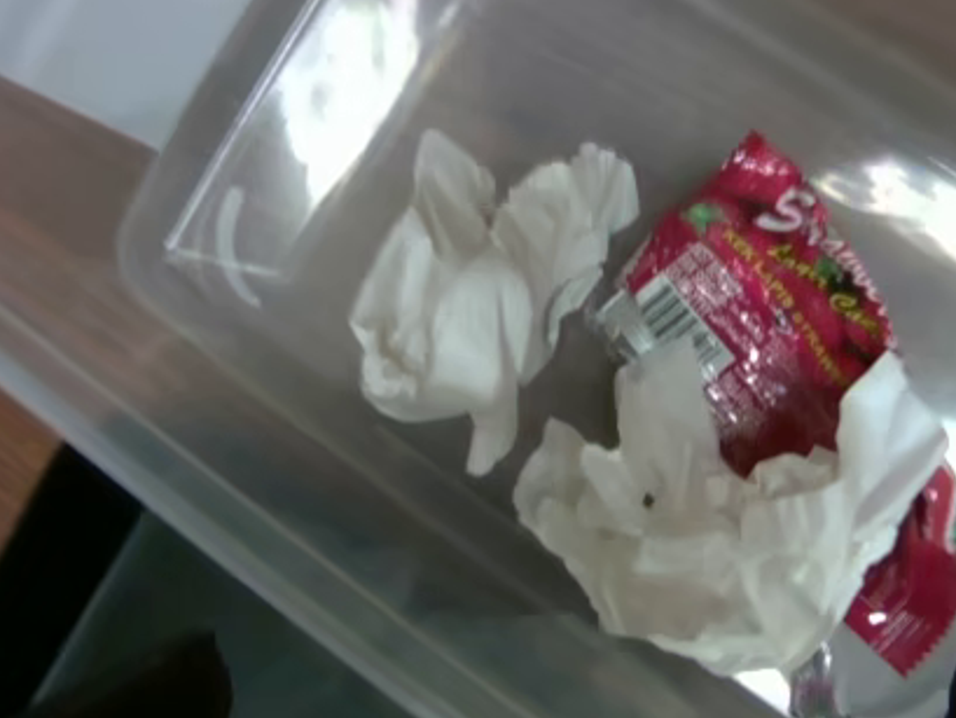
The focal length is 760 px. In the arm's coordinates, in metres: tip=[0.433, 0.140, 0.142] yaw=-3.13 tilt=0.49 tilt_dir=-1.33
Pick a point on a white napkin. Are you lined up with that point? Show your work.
White napkin: pixel (716, 560)
Where the gripper would land: (631, 549)
Error right in the image ~ 0.021 m
Error up in the image ~ -0.002 m
Image right, in the arm's axes = (cos(yaw), sin(yaw)) = (cos(-3.13), sin(-3.13)) = (-1.000, -0.012)
Image up, in the arm's axes = (-sin(yaw), cos(yaw)) = (0.012, -1.000)
Move = error right * image right + error up * image up = 0.021 * (-1.000, -0.012) + (-0.002) * (0.012, -1.000) = (-0.021, 0.002) m
New position = tip + move = (0.433, 0.140) + (-0.021, 0.002) = (0.412, 0.142) m
Length of the move = sqrt((-0.021)**2 + 0.002**2) = 0.021 m
Lined up (within 0.02 m)? 0.021 >= 0.02, so no
